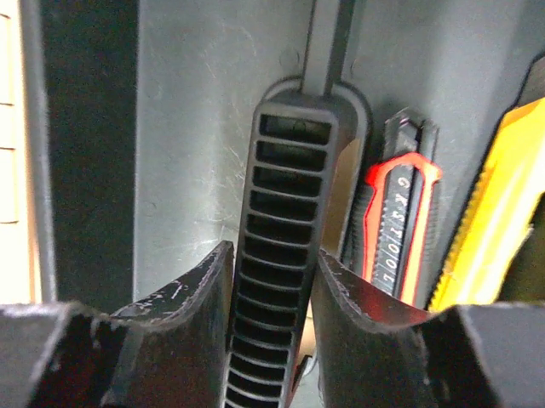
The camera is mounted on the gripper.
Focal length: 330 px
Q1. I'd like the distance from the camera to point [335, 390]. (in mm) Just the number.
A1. 84

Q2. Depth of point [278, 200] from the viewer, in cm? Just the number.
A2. 11.5

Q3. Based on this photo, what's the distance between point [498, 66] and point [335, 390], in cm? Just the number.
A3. 12.9

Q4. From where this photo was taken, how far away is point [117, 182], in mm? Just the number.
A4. 159

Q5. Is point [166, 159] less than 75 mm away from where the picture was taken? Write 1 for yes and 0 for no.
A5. 0

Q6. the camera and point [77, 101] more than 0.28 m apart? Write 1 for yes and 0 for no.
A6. 0

